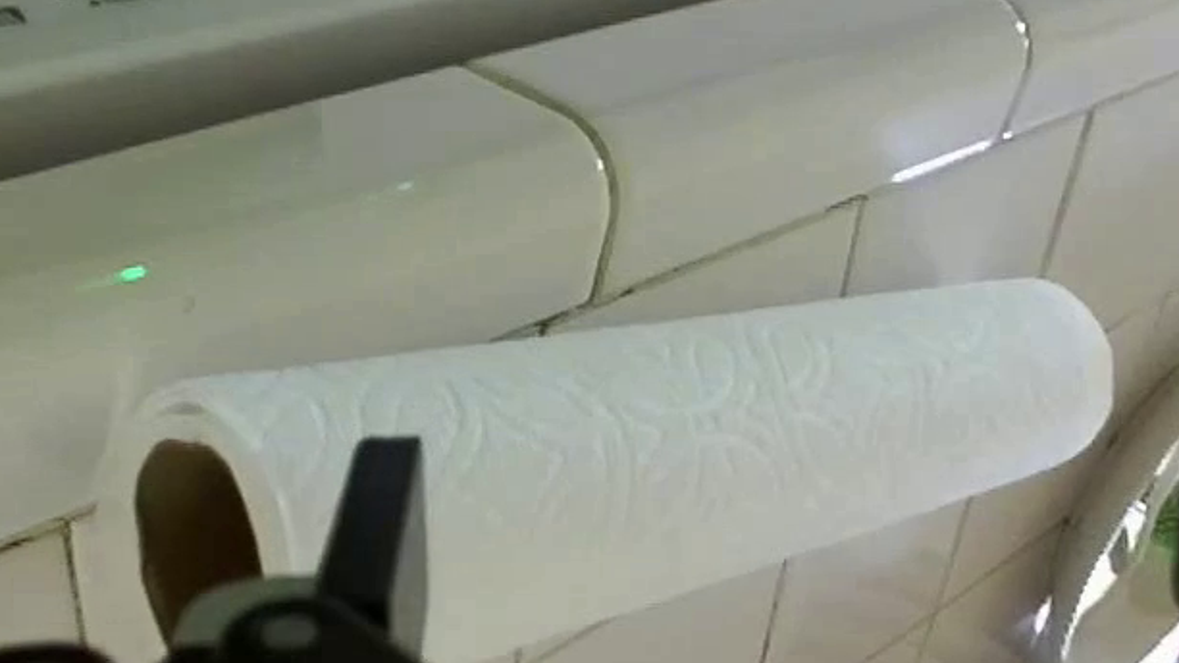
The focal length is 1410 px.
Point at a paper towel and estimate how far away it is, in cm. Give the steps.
Location: (654, 446)
Endpoints: (610, 328), (645, 608)
Size in pixels = sqrt((645 - 610)^2 + (608 - 328)^2) = 282 px
Real size: about 5.6 cm
Depth = focal length * real size / size in pixels = 1410 * 5.6 / 282 = 28.0 cm
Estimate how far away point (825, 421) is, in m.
0.304
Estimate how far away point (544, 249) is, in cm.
29.5
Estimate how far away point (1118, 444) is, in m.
0.582
